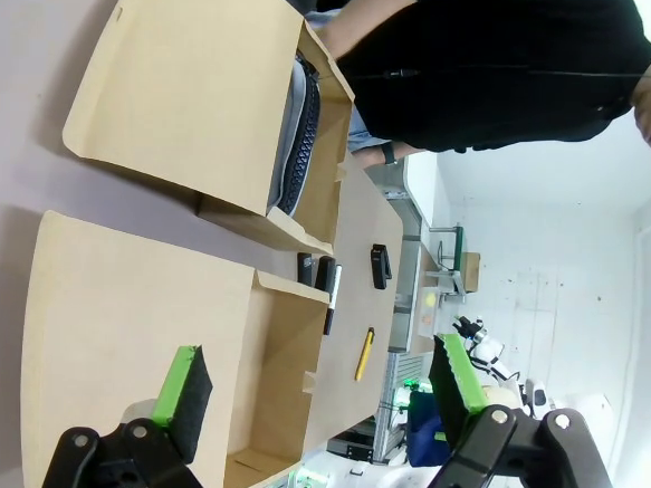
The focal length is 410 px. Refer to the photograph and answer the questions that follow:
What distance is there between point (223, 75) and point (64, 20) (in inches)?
6.00

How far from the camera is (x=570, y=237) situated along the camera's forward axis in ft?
11.136

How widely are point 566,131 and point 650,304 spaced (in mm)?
3408

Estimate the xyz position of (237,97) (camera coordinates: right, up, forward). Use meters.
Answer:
(-0.080, 0.133, 0.347)

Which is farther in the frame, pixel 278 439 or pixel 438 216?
pixel 438 216

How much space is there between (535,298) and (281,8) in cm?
370.2

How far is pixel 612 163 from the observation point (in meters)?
2.728

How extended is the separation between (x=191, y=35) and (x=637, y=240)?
167.29 inches

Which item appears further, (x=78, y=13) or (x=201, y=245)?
(x=201, y=245)

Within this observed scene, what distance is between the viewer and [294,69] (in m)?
0.418

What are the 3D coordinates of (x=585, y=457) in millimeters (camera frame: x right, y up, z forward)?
(63, -51, 73)

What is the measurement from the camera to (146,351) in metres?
0.273

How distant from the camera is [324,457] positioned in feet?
3.302

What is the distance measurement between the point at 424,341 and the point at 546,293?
1834 mm

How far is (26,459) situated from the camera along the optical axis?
183 mm

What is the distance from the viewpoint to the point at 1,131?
20.8cm

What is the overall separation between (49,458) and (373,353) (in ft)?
2.994

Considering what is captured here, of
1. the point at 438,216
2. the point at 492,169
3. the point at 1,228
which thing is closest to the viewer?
the point at 1,228

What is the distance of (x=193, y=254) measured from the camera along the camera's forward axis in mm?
312

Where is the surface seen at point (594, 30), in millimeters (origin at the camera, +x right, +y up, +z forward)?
(443, 346, 491)

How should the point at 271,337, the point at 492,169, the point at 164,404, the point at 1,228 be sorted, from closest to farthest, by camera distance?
the point at 164,404
the point at 1,228
the point at 271,337
the point at 492,169

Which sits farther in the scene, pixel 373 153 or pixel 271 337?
pixel 373 153

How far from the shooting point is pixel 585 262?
3.300 metres
